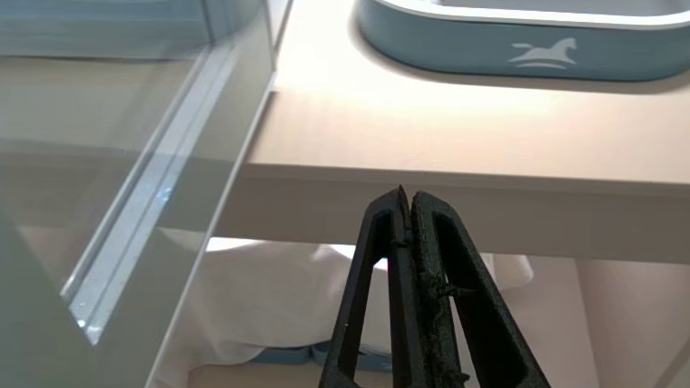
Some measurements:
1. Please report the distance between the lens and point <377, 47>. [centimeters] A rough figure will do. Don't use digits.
fifty-seven centimetres
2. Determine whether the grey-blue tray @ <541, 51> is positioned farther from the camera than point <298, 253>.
nope
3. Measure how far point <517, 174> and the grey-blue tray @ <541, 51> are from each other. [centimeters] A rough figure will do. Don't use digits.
thirteen centimetres
